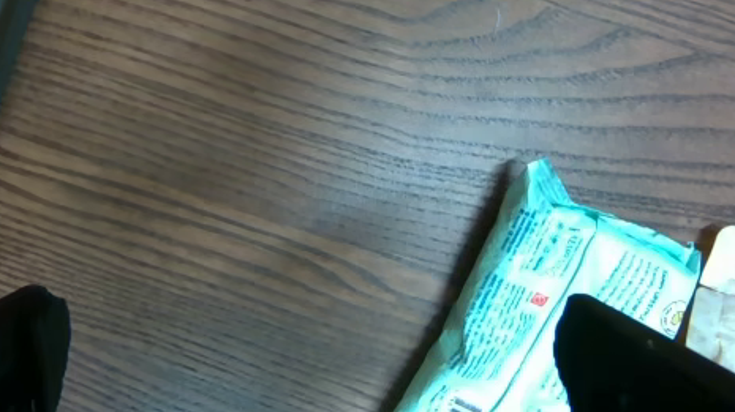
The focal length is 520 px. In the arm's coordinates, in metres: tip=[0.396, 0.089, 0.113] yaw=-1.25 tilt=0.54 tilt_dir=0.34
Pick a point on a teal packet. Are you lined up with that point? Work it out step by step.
Teal packet: at (563, 251)
Spot straight below the gripper: (308, 240)
Gap right in the picture ~ 0.090 m
Gap up in the picture ~ -0.001 m
Picture right, in the arm's axes = (cos(yaw), sin(yaw)) = (cos(-1.25), sin(-1.25)) = (0.315, -0.949)
Picture up, in the arm's axes = (-sin(yaw), cos(yaw)) = (0.949, 0.315)
Move = gap right * picture right + gap up * picture up = 0.090 * (0.315, -0.949) + (-0.001) * (0.949, 0.315) = (0.027, -0.086) m
New position = tip + move = (0.396, 0.089) + (0.027, -0.086) = (0.423, 0.003) m
Distance to move = sqrt(0.027**2 + (-0.086)**2) = 0.090 m
Lined up (within 0.02 m)? 0.090 >= 0.02, so no
